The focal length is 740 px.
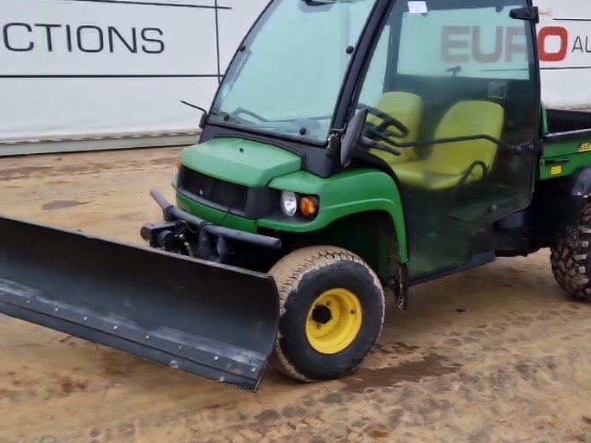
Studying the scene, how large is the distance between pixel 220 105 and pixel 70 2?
6438mm

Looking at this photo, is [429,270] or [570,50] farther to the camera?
[570,50]

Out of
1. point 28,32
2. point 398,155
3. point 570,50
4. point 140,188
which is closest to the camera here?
point 398,155

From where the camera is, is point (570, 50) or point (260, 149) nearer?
point (260, 149)

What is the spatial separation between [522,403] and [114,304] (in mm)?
1903

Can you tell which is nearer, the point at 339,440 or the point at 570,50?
the point at 339,440

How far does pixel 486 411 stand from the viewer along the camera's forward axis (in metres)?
3.14

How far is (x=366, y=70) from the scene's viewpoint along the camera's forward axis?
332cm

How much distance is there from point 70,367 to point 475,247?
214 centimetres

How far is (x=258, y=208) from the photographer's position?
3.28 meters

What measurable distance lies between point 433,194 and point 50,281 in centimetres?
195

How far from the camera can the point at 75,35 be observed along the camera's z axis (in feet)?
31.5

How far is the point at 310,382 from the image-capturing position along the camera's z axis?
3352 mm

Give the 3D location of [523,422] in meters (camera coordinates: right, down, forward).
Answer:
(0.96, 0.85, 3.05)

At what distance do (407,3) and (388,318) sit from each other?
69.5 inches

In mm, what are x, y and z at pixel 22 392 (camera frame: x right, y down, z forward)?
(-1219, 766, 3391)

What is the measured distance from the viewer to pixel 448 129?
11.9ft

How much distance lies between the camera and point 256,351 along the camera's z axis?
3009 mm

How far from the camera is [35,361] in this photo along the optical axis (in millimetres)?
3711

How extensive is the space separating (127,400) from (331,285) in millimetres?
1032

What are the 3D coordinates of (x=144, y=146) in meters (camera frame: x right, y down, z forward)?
(-2.14, -1.07, 10.60)

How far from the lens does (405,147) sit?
3.49 meters

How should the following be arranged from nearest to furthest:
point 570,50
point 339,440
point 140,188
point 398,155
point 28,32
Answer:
1. point 339,440
2. point 398,155
3. point 140,188
4. point 28,32
5. point 570,50
